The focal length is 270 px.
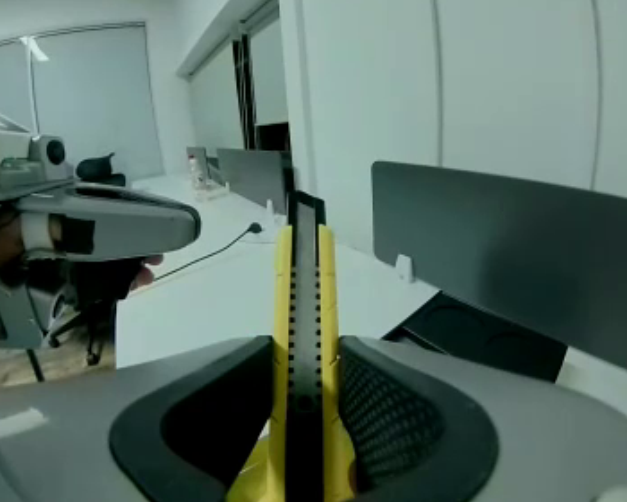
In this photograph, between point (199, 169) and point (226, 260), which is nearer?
point (226, 260)

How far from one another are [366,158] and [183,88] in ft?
8.617

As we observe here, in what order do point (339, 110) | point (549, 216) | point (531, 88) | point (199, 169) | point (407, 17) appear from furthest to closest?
1. point (199, 169)
2. point (339, 110)
3. point (407, 17)
4. point (531, 88)
5. point (549, 216)

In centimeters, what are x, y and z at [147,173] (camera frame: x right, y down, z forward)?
(-173.8, -77.1, 247.0)

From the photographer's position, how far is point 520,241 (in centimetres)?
35.3

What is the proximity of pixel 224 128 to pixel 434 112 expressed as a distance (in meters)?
1.762

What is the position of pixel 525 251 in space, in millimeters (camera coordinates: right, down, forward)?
(317, 11, 352)

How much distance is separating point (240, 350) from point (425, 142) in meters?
0.597

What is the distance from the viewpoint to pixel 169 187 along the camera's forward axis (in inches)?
72.41

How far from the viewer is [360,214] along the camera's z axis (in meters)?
0.802

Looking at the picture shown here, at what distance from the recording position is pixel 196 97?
7.344 ft

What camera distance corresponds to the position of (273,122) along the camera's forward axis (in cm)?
137.5

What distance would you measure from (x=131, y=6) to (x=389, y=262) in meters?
3.294

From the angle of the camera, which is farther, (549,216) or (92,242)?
(549,216)

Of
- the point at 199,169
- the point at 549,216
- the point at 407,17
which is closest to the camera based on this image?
the point at 549,216

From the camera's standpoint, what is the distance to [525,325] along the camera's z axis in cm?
39.2

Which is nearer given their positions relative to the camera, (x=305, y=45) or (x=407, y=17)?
(x=407, y=17)

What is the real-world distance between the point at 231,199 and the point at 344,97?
82.3 cm

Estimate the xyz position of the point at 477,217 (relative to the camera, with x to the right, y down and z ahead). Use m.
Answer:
(0.265, -0.047, 0.399)

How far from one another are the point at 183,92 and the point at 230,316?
280.4cm

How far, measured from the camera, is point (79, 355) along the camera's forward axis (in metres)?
1.307

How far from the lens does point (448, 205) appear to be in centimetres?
43.5

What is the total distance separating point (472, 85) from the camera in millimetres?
420
